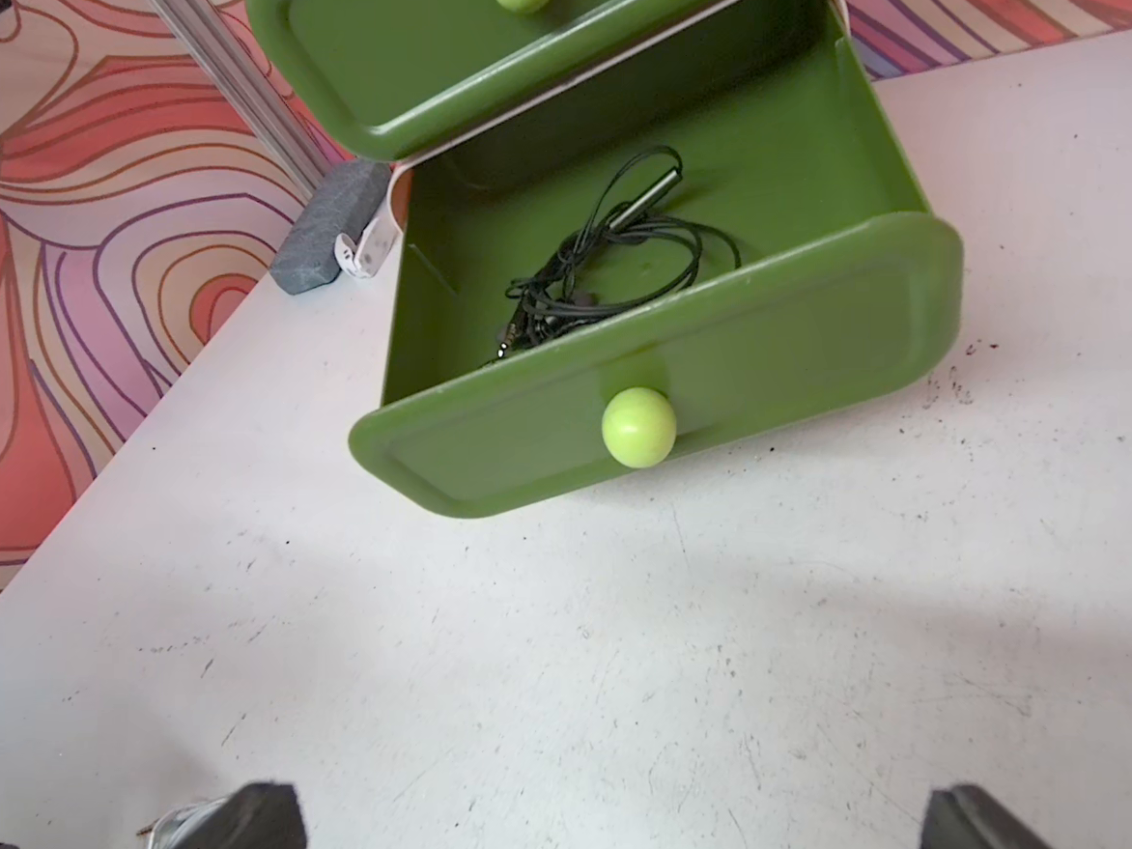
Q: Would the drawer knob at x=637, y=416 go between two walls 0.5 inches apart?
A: no
